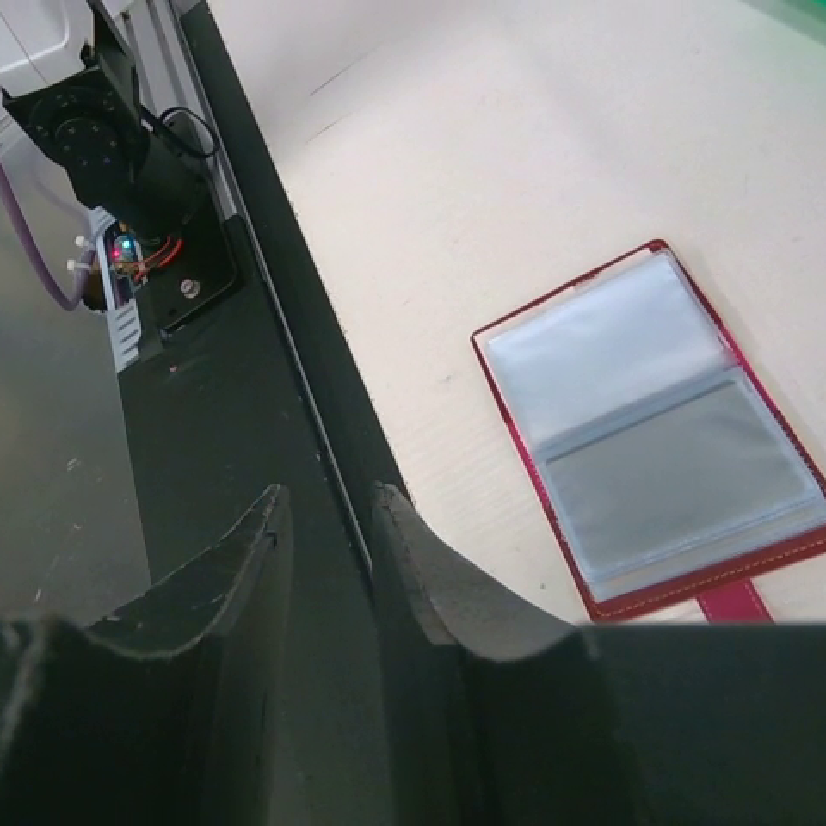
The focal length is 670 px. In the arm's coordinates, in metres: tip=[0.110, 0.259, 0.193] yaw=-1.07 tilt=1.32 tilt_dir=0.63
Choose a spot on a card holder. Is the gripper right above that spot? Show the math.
Card holder: at (677, 486)
Going straight down, the gripper lands at: (530, 604)
Offset right in the picture ≈ 0.068 m
Offset up in the picture ≈ 0.041 m
Picture right, in the arm's axes = (cos(yaw), sin(yaw)) = (cos(-1.07), sin(-1.07)) = (0.480, -0.877)
Picture up, in the arm's axes = (-sin(yaw), cos(yaw)) = (0.877, 0.480)
Move = offset right × picture right + offset up × picture up = 0.068 × (0.480, -0.877) + 0.041 × (0.877, 0.480) = (0.069, -0.040) m
Goal = tip + move = (0.110, 0.259) + (0.069, -0.040) = (0.179, 0.219) m
Length of the move = √(0.069² + (-0.040)²) = 0.080 m
Lined up (within 0.02 m)? 0.080 ≥ 0.02, so no
